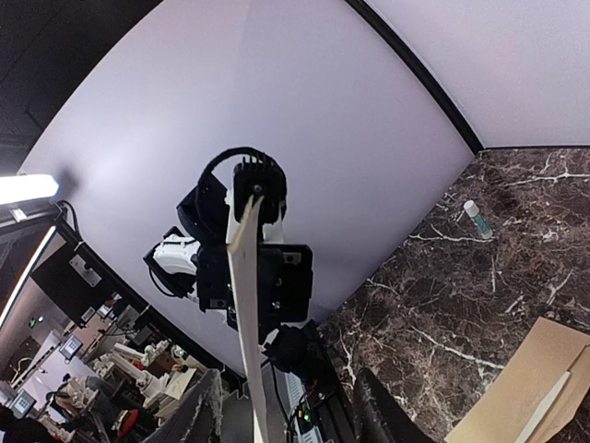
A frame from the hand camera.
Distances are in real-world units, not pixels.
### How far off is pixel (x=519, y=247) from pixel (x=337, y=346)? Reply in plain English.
They're about 17.4 inches apart.

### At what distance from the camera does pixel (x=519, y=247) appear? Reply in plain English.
Somewhere near 18.1 inches.

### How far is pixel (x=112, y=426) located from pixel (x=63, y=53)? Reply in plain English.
About 147.4 inches.

